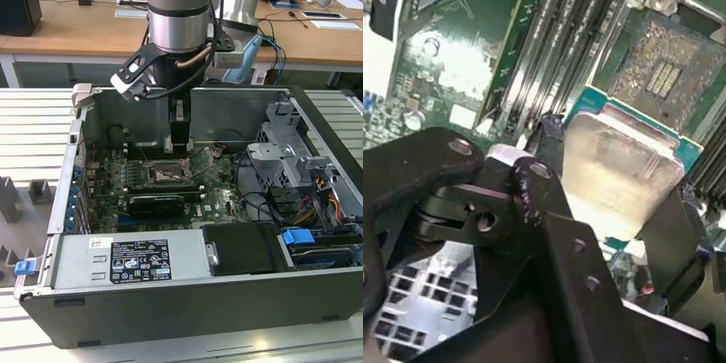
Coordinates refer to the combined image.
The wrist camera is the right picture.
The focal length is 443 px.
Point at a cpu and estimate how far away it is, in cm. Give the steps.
Pixel: (621, 158)
Edges: (564, 139), (663, 199)
Apparent size = √((663 − 564)² + (199 − 139)²) = 116 px
Physical size ≈ 4.0 cm
Depth = focal length × physical size ÷ apparent size = 443 × 4.0 ÷ 116 = 15.3 cm
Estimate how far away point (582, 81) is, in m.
0.242
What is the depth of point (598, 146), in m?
0.140
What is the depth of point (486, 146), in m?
0.269
